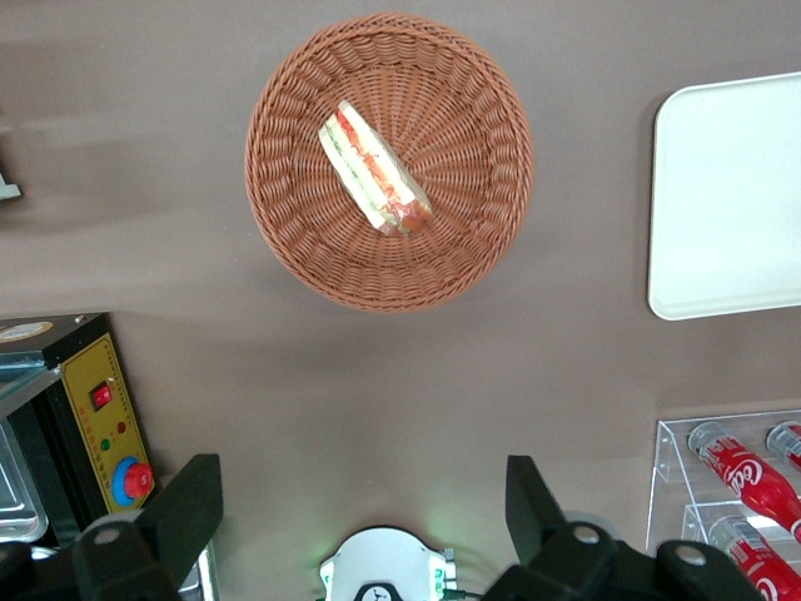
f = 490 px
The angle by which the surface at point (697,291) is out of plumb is 90 degrees.
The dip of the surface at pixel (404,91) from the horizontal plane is 3 degrees.
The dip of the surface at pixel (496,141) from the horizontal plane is 62 degrees.
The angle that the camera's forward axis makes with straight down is 19 degrees.
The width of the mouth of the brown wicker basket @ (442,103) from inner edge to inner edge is 27.3 centimetres.
